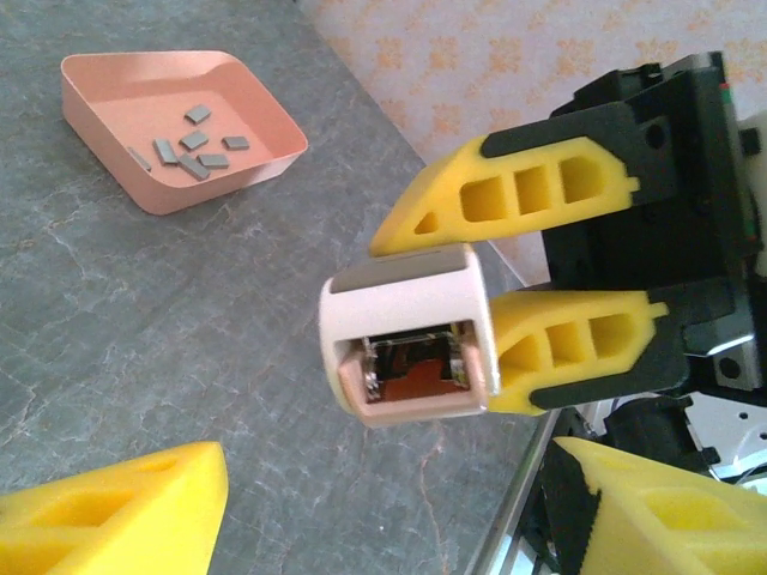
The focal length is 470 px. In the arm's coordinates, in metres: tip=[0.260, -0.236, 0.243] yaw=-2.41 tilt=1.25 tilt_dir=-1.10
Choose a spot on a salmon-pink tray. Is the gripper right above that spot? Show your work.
Salmon-pink tray: at (144, 183)
Spot straight below the gripper: (383, 463)
Error right in the image ≈ -0.071 m
Error up in the image ≈ 0.245 m
Image right, in the arm's axes = (cos(yaw), sin(yaw)) = (cos(-2.41), sin(-2.41)) = (-0.744, -0.668)
Image up, in the arm's axes = (-sin(yaw), cos(yaw)) = (0.668, -0.744)
Move = error right × image right + error up × image up = -0.071 × (-0.744, -0.668) + 0.245 × (0.668, -0.744) = (0.216, -0.135) m
Goal = tip + move = (0.260, -0.236) + (0.216, -0.135) = (0.476, -0.371) m
Length of the move = √(0.216² + (-0.135)²) = 0.255 m
Lined up (within 0.02 m)? 0.255 ≥ 0.02, so no
